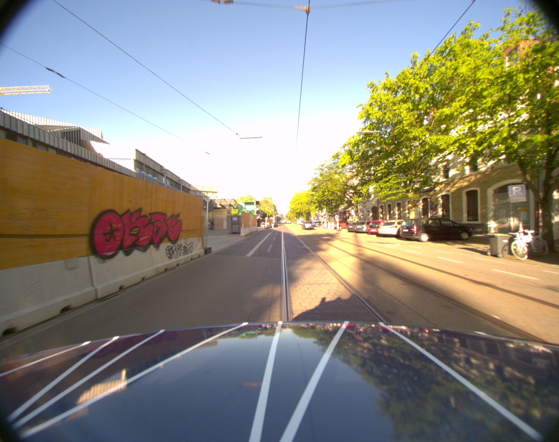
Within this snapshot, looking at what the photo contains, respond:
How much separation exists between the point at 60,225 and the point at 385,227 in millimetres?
18306

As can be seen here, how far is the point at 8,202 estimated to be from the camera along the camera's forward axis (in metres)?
3.08

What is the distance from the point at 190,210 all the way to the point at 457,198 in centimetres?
2081

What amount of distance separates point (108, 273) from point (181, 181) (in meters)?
63.8

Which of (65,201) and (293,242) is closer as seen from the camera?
(65,201)

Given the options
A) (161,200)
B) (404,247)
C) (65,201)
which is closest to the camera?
(65,201)

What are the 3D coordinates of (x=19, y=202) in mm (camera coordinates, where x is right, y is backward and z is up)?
(-4274, -3217, 341)

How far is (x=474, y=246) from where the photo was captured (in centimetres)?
1069

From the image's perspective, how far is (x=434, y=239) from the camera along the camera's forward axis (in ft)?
44.7

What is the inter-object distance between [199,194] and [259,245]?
66995mm

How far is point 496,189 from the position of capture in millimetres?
13973

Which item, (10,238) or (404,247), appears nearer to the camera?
(10,238)

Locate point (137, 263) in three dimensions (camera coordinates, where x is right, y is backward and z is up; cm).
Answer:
(-420, -577, -119)

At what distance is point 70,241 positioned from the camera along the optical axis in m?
3.99

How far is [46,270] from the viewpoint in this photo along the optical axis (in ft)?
11.8

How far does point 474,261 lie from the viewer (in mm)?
7479

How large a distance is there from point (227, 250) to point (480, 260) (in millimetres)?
12647

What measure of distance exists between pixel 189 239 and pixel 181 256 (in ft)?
3.42

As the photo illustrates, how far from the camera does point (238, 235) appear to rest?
2554cm

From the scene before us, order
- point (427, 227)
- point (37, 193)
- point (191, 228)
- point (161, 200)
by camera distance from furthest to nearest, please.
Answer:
point (427, 227)
point (191, 228)
point (161, 200)
point (37, 193)

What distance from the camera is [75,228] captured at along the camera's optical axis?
161 inches

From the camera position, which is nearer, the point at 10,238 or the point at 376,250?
the point at 10,238

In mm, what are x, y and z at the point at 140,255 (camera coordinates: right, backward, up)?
(-4235, -5916, -981)
